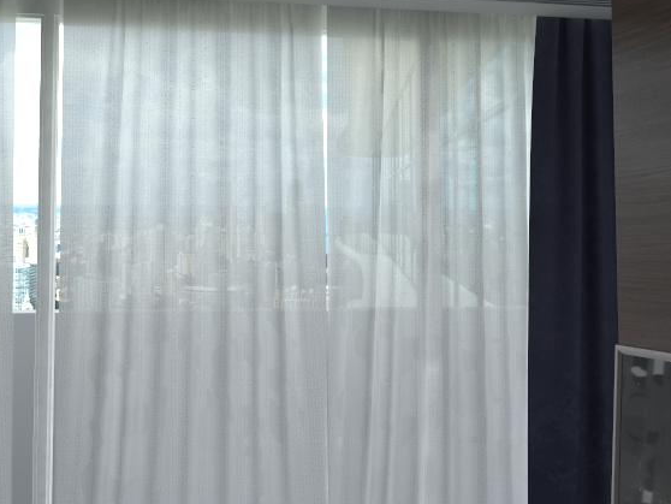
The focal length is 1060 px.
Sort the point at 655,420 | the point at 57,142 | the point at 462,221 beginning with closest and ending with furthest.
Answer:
1. the point at 655,420
2. the point at 57,142
3. the point at 462,221

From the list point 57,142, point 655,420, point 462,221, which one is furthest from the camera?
point 462,221

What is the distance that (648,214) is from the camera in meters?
3.37

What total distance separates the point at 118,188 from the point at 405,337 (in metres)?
1.38

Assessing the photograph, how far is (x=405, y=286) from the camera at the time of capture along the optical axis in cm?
464

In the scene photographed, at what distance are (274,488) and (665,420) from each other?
1.77 meters

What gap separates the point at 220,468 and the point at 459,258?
1.37 m

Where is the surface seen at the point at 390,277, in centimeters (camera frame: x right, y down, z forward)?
(23, 11, 458)

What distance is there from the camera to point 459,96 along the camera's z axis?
471 cm

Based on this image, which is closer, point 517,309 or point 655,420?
point 655,420

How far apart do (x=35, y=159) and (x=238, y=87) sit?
0.91m

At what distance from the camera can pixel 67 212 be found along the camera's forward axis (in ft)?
13.9

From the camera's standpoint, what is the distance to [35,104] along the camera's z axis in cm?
435

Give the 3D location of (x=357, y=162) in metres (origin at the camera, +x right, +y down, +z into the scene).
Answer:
(0.10, -0.39, 4.60)

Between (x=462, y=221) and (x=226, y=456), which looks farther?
(x=462, y=221)

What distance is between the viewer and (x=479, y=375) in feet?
15.3

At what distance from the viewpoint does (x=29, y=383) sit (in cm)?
434

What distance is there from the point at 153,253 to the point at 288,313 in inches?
24.6

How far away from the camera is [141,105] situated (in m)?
4.31

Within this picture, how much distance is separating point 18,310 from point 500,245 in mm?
2083

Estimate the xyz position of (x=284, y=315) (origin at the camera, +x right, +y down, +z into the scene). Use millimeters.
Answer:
(-214, 263, 4440)

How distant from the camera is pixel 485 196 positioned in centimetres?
476

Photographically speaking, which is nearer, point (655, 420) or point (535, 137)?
point (655, 420)
